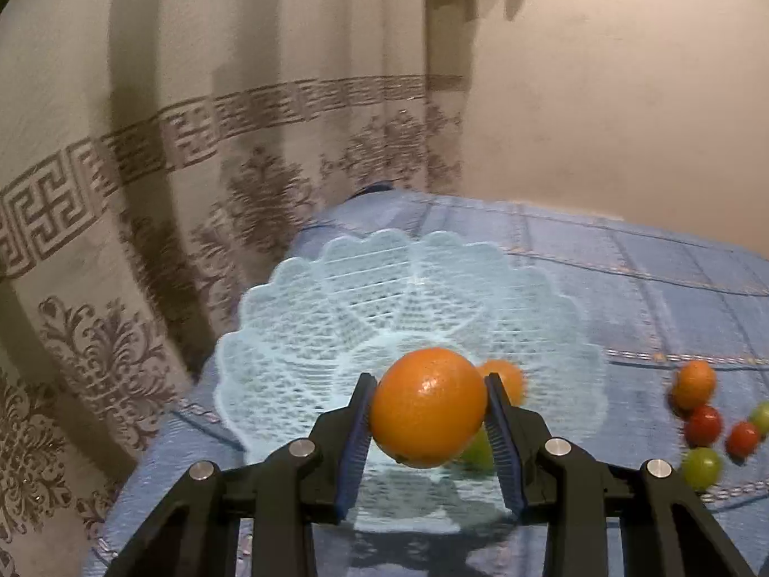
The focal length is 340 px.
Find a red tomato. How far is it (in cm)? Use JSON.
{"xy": [705, 421], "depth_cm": 16.5}
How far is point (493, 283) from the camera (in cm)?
25.4
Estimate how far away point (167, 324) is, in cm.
26.8
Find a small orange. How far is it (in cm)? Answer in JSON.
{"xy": [429, 404], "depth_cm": 9.5}
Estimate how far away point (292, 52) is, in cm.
28.6
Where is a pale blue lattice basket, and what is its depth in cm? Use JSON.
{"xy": [379, 297], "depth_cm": 26.3}
